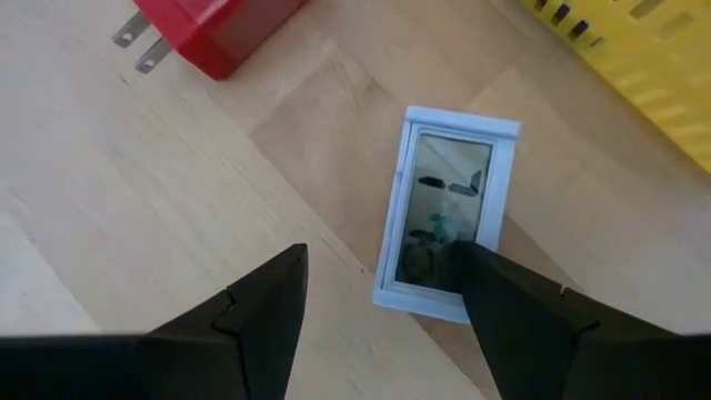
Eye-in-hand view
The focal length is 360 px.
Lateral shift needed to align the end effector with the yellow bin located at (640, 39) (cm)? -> right by 6.0
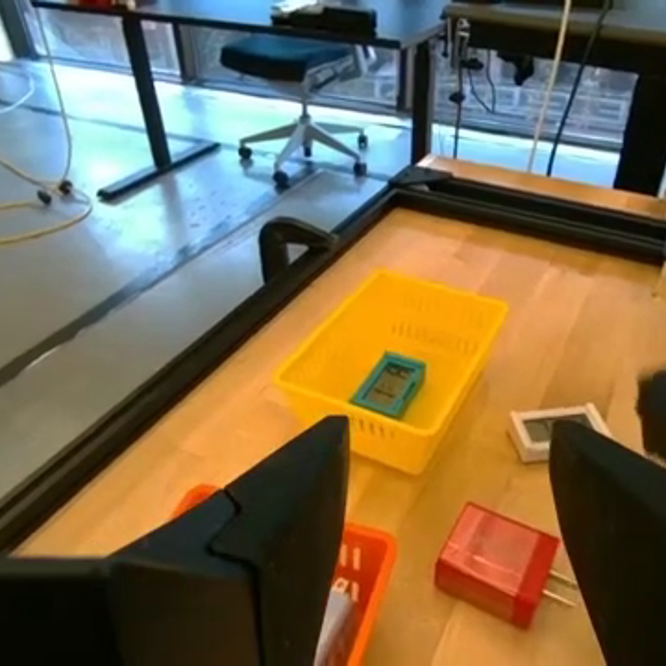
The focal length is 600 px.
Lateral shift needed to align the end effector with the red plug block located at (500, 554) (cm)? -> right by 4.7
